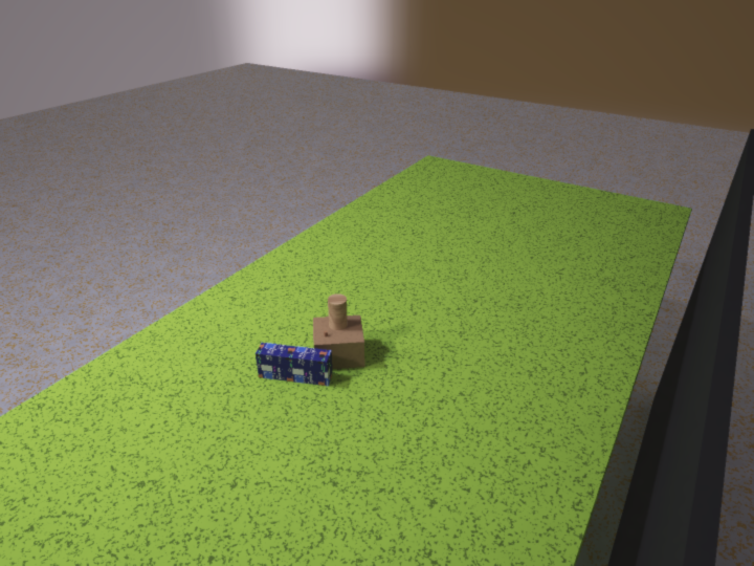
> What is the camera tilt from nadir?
Approximately 58 deg
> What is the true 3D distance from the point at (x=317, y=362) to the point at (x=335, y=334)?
Approximately 7 cm
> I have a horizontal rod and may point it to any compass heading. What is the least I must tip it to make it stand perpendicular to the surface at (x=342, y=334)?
Approximately 88 deg
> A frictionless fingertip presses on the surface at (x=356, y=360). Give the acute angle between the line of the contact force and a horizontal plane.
Approximately 0 deg
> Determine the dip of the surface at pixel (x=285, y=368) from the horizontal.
Approximately 90 deg
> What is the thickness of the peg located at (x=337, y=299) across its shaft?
Approximately 3 cm
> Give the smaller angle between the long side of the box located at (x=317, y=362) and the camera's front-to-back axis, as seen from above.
Approximately 80 deg
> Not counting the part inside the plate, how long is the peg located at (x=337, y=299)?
Approximately 5 cm
